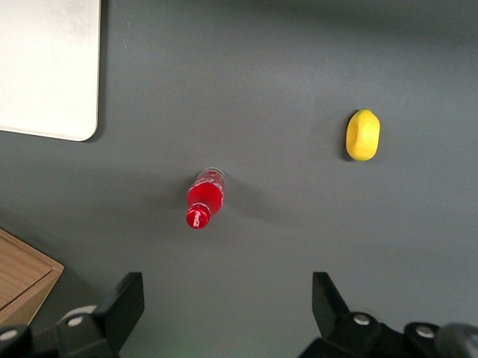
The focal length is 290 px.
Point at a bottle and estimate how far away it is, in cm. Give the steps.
Position in the image: (206, 192)
Endpoints: (188, 195), (222, 200)
Size in the image = sqrt((222 - 188)^2 + (200 - 195)^2) = 34 px
Physical size ≈ 4.9 cm
Depth = focal length * physical size / size in the image = 290 * 4.9 / 34 = 41.8 cm
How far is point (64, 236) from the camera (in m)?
0.553
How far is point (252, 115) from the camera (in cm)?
50.1
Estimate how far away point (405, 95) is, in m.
0.495
